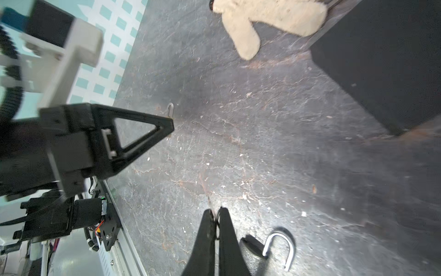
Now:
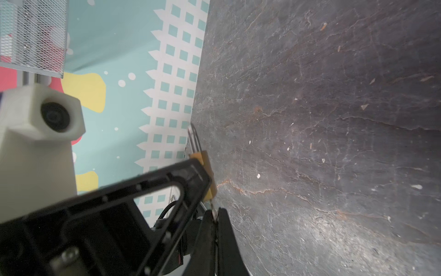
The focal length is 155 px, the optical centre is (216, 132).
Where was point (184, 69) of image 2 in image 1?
[114, 53]
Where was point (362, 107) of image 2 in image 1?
[201, 117]
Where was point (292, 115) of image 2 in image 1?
[173, 115]
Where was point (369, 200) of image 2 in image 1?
[192, 173]
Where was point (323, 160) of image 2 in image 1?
[180, 148]
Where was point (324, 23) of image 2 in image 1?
[198, 58]
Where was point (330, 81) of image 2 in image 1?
[193, 97]
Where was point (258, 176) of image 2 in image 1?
[148, 159]
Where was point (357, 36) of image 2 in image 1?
[208, 73]
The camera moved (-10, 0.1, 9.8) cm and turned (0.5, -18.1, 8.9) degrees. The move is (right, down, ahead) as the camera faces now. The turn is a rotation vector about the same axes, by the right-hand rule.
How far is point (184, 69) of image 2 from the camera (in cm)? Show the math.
Match in image 1: (114, 53)
Lens distortion: small, but non-square pixels can throw off triangulation
Estimated depth ≈ 58.3 cm
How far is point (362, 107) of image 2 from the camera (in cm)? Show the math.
Match in image 1: (201, 117)
Lens distortion: small
Without the rotation = (201, 117) rotated by (-0.5, 18.1, -8.9) degrees = (248, 117)
Shift in x = 248 − 362 = -114 px
Pixels from centre = 248 − 216 = 32 px
Depth = (focal length × move right − pixels from centre × move ahead) / shift = (155 × (-10) − 32 × 9.8) / (-114) = (-1550 − 313.6) / (-114) = -1863.6 / (-114) = 16.3 cm
